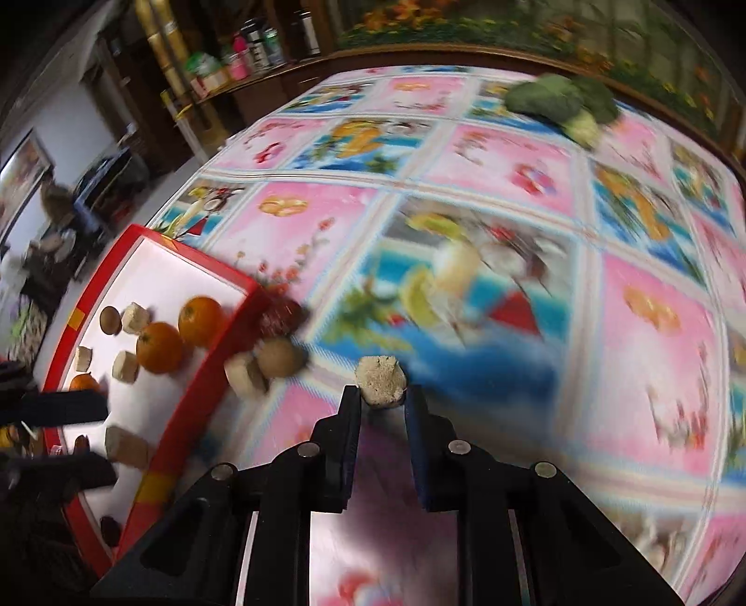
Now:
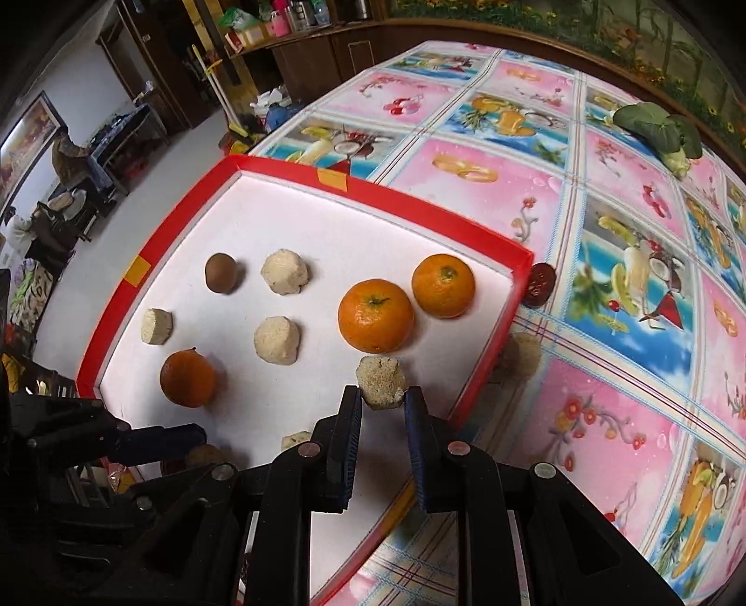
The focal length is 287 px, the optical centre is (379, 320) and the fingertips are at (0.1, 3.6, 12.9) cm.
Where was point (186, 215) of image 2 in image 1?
[106, 274]
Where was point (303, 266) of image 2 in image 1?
[142, 314]
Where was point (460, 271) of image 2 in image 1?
[198, 309]
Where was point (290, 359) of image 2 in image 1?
[128, 379]
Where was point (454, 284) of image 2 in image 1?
[192, 320]
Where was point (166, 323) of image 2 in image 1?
[87, 357]
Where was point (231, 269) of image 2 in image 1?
[115, 317]
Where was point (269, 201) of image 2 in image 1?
[150, 261]
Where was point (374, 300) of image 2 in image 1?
[144, 338]
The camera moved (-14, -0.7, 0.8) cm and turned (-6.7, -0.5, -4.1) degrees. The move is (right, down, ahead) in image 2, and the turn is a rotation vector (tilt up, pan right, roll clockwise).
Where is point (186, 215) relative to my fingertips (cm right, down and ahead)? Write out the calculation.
In image 1: (106, 274)
Lens distortion: too large to triangulate
Depth by eye ≈ 20.0 cm
Right of the camera ≈ -17.2 cm
Down from the camera ≈ -9.4 cm
From the fingertips = (right, down, depth) - fingertips = (-17.2, -9.4, 20.0) - (0.1, 3.6, 12.9) = (-17.3, -13.0, 7.1) cm
Would closing now pinch that exact spot? no
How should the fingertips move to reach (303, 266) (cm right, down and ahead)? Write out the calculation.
In image 1: (142, 314)
Lens distortion: too large to triangulate
Depth by eye ≈ 15.8 cm
Right of the camera ≈ -4.4 cm
Down from the camera ≈ -3.1 cm
From the fingertips = (right, down, depth) - fingertips = (-4.4, -3.1, 15.8) - (0.1, 3.6, 12.9) = (-4.5, -6.7, 2.9) cm
Would closing now pinch that exact spot? no
